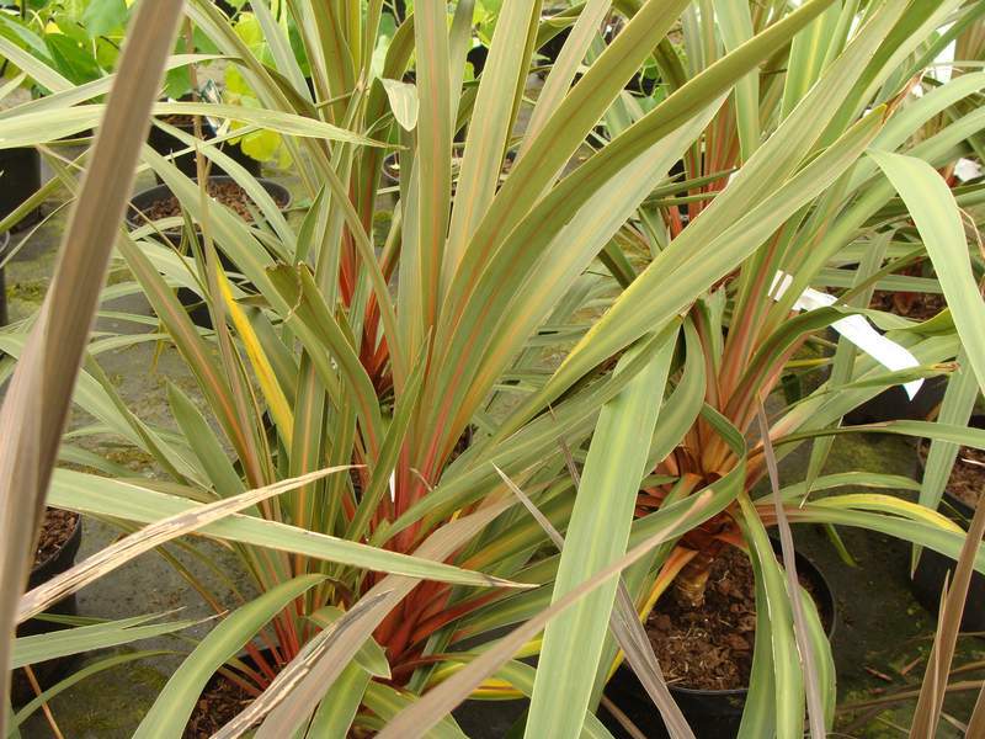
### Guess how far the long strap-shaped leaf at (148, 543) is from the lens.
About 88.1cm.

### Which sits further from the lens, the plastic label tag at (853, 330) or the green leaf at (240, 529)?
The plastic label tag.

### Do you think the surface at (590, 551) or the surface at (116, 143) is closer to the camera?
The surface at (116, 143).

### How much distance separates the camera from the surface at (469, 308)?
About 108.1cm.

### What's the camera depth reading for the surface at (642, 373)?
About 110.4cm.

